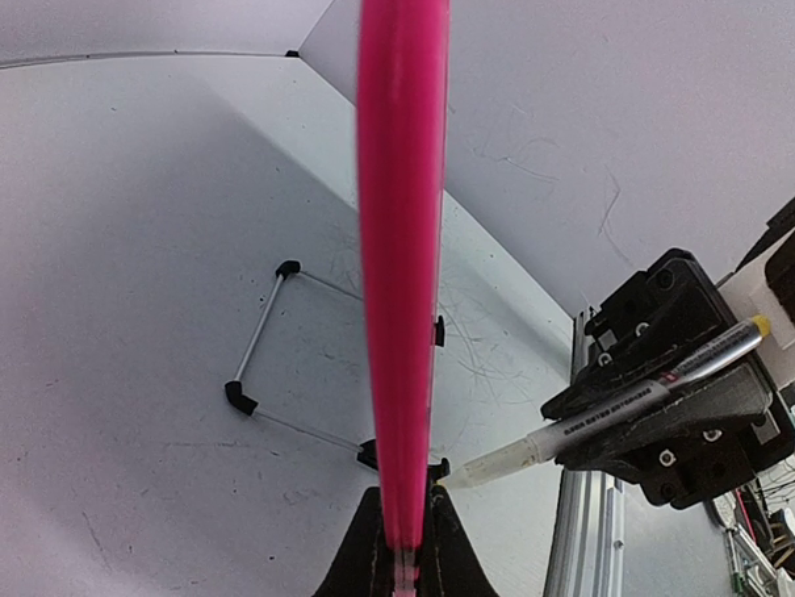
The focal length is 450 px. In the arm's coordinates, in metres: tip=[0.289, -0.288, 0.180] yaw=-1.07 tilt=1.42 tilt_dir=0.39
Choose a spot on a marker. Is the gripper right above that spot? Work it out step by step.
Marker: at (637, 400)
Spot straight below the gripper: (209, 592)
Offset right in the image ~ 0.059 m
Offset up in the image ~ 0.030 m
Image right, in the arm's axes = (cos(yaw), sin(yaw)) = (cos(-1.07), sin(-1.07)) = (0.480, -0.877)
Image up, in the arm's axes = (-sin(yaw), cos(yaw)) = (0.877, 0.480)
Move = offset right * image right + offset up * image up = 0.059 * (0.480, -0.877) + 0.030 * (0.877, 0.480) = (0.055, -0.037) m
New position = tip + move = (0.289, -0.288) + (0.055, -0.037) = (0.344, -0.325) m
Length of the move = sqrt(0.055**2 + (-0.037)**2) = 0.066 m
Lined up (within 0.02 m)? 0.066 >= 0.02, so no
